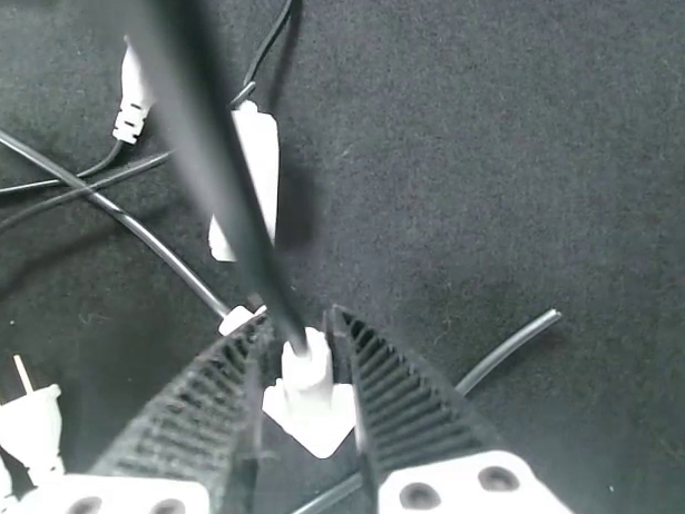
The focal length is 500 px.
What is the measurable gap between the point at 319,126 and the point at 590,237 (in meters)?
0.109

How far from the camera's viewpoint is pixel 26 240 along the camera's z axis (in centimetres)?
19.5

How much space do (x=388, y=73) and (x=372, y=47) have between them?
0.042 ft

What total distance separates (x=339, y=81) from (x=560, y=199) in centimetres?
9.5

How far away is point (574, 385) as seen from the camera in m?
0.177

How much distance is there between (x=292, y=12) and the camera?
0.666 feet

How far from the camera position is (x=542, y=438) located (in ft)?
0.575

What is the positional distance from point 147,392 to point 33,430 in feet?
0.126

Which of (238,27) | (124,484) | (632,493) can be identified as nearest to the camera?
(124,484)

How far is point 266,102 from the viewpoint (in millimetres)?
198

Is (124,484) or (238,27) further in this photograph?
(238,27)

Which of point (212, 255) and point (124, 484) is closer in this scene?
point (124, 484)

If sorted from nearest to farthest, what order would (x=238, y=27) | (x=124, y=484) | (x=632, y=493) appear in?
(x=124, y=484), (x=632, y=493), (x=238, y=27)

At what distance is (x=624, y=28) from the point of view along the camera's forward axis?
0.195m

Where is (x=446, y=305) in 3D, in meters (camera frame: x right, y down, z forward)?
(0.037, 0.018, 0.183)

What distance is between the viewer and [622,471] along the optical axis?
0.172 meters

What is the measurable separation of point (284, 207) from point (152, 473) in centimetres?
12.3

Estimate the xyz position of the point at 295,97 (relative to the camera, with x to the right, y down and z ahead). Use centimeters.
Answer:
(-1.8, -6.3, 19.8)

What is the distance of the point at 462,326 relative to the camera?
0.597 ft

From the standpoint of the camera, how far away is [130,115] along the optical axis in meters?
0.195

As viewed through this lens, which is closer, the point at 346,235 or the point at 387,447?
the point at 387,447

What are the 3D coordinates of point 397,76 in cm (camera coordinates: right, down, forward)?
(2.1, -7.1, 19.7)

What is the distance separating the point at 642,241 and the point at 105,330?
19.8 centimetres
